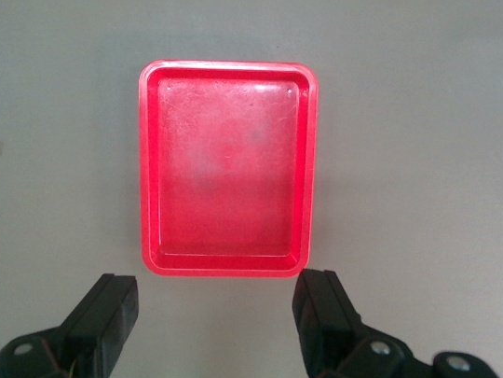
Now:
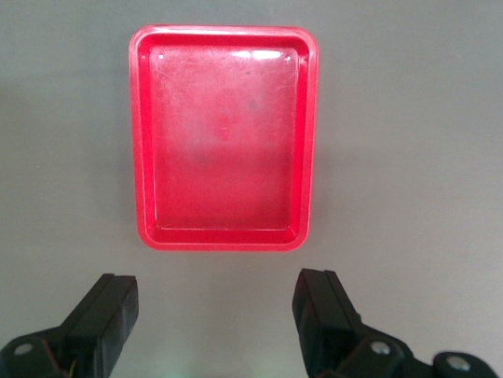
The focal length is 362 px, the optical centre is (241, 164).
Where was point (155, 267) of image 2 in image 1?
[157, 292]
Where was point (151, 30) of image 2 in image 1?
[160, 64]
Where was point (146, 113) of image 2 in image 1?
[153, 142]
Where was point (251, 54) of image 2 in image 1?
[254, 87]
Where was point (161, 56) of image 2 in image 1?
[169, 88]
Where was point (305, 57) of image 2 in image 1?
[305, 90]
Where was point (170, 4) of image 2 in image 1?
[179, 40]
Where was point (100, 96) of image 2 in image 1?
[109, 125]
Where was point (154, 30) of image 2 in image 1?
[163, 64]
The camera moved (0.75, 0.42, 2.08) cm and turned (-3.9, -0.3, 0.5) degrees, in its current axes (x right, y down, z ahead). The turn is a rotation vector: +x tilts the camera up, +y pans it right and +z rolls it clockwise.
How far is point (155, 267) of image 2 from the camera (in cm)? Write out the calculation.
Same point in image 1: (157, 292)
Lens distortion: small
With the camera's turn undone = (157, 292) rotated by (3.9, 0.3, -0.5) degrees = (162, 265)
Parallax in x = 162 - 155 = 7 px, too small to triangulate
Depth ≈ 60.3 cm
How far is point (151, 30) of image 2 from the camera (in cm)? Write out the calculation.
Same point in image 1: (160, 64)
Lens distortion: small
With the camera's turn undone = (160, 64) rotated by (3.9, 0.3, -0.5) degrees = (159, 38)
Parallax in x = 159 - 151 = 8 px, too small to triangulate
Depth ≈ 49.6 cm
